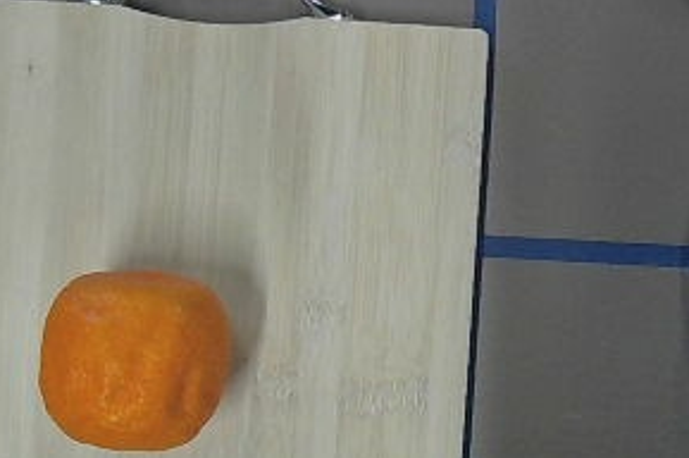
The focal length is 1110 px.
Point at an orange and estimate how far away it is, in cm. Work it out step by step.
Position in the image: (134, 366)
Opposite edges: (41, 360), (230, 360)
Span in pixels = 230 - 41 = 189 px
Physical span ~ 7.2 cm
Depth = focal length * physical span / span in pixels = 1110 * 7.2 / 189 = 42.3 cm
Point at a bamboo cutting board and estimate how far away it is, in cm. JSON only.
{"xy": [289, 163], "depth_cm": 48.8}
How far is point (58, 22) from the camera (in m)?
0.489
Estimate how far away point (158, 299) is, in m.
0.433
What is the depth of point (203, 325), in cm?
43.9
